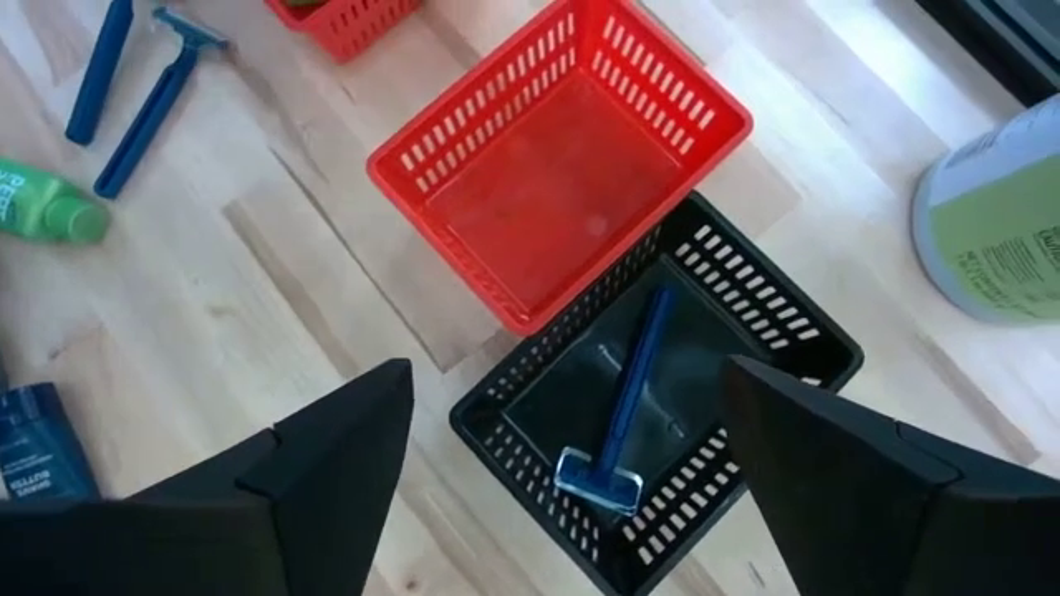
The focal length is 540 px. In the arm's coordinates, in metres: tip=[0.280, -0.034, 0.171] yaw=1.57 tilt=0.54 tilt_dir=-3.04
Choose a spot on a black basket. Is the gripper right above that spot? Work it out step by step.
Black basket: at (664, 421)
Where the gripper would land: (569, 391)
Gap right in the image ≈ 0.049 m
Gap up in the image ≈ -0.015 m
Image right, in the arm's axes = (cos(yaw), sin(yaw)) = (cos(1.57), sin(1.57)) = (0.001, 1.000)
Image up, in the arm's axes = (-sin(yaw), cos(yaw)) = (-1.000, 0.001)
Move = gap right × image right + gap up × image up = 0.049 × (0.001, 1.000) + (-0.015) × (-1.000, 0.001) = (0.015, 0.049) m
Goal = tip + move = (0.280, -0.034) + (0.015, 0.049) = (0.295, 0.015) m
Length of the move = √(0.015² + 0.049²) = 0.051 m
Lined up (within 0.02 m)? 0.051 ≥ 0.02, so no
